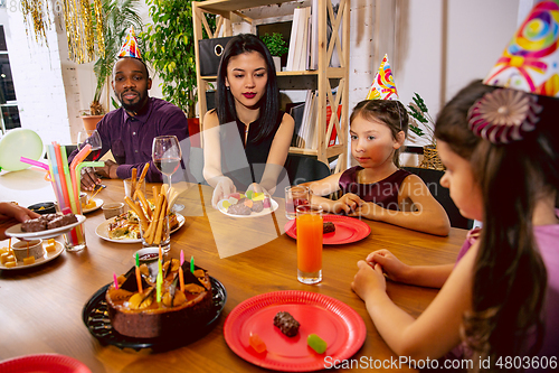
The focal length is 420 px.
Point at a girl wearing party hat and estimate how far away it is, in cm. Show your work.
Pixel: (380, 168)
Edge pixels: (385, 56), (391, 222)
Apparent span = √((391 - 385)² + (222 - 56)²) = 166 px
Physical span ≈ 51.4 cm
Depth = focal length · physical span / apparent span = 420 · 51.4 / 166 = 130.0 cm
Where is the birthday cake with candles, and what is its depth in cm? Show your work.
Pixel: (160, 299)
Edge pixels: (109, 309), (210, 289)
Apparent span = √((210 - 109)² + (309 - 289)²) = 103 px
Physical span ≈ 16.3 cm
Depth = focal length · physical span / apparent span = 420 · 16.3 / 103 = 66.5 cm
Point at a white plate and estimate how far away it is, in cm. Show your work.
Pixel: (105, 231)
Edge pixels: (96, 233), (183, 224)
Apparent span = √((183 - 96)² + (233 - 224)²) = 87 px
Physical span ≈ 22.3 cm
Depth = focal length · physical span / apparent span = 420 · 22.3 / 87 = 107.7 cm
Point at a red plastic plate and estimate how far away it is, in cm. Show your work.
Pixel: (295, 347)
Edge pixels: (224, 329), (366, 330)
Apparent span = √((366 - 224)² + (330 - 329)²) = 142 px
Physical span ≈ 22.7 cm
Depth = focal length · physical span / apparent span = 420 · 22.7 / 142 = 67.1 cm
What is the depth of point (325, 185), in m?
1.497
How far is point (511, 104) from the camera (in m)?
0.520
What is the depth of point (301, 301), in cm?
73.3
